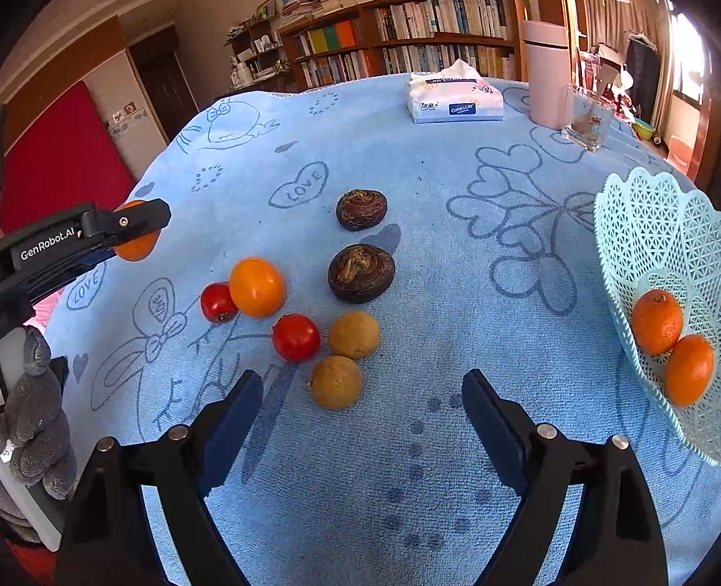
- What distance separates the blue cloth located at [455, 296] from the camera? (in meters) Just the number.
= 0.165
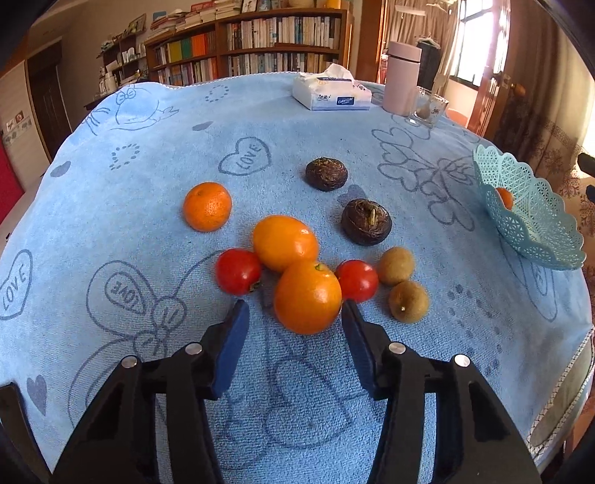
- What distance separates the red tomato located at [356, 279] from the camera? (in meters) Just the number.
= 0.130
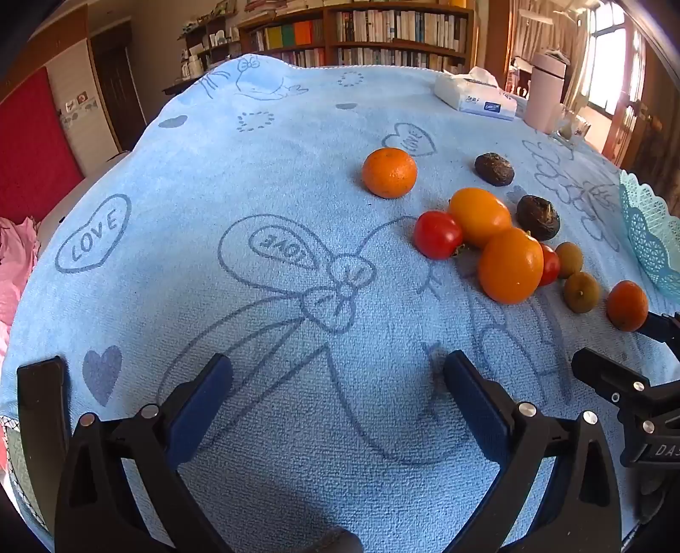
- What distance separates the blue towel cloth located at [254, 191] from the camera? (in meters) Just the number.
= 0.189
